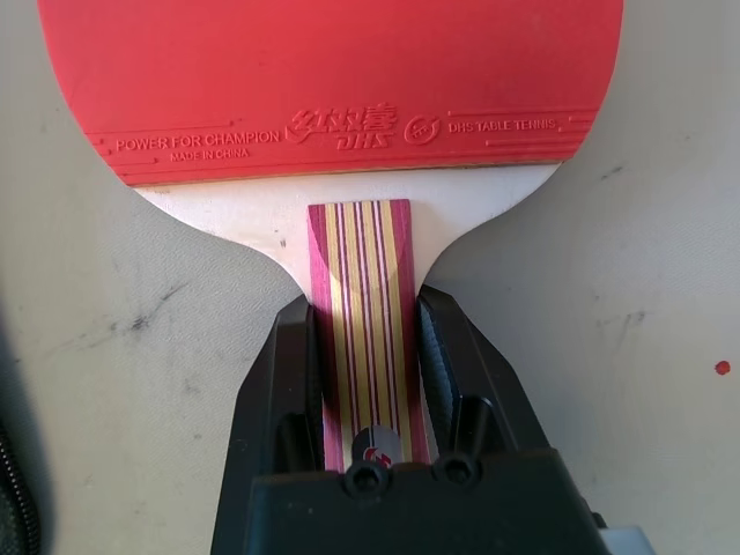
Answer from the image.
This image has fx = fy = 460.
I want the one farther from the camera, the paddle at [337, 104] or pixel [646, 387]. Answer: Pixel [646, 387]
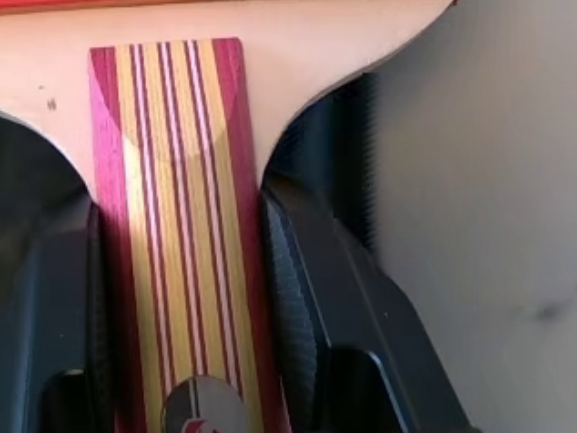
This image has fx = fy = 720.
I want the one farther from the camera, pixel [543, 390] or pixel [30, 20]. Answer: Pixel [543, 390]
